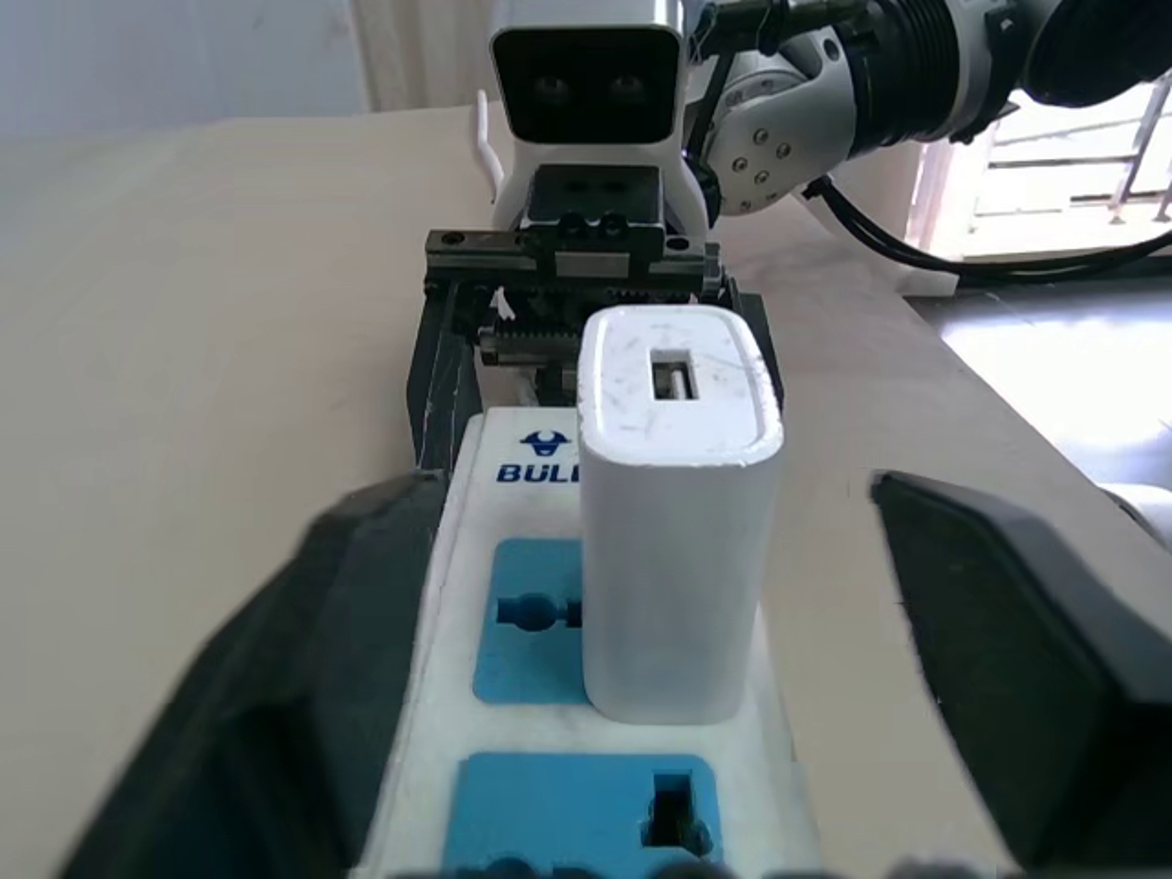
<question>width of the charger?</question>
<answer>0.021 m</answer>
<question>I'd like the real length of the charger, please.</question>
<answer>0.059 m</answer>
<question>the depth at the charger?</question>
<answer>0.081 m</answer>
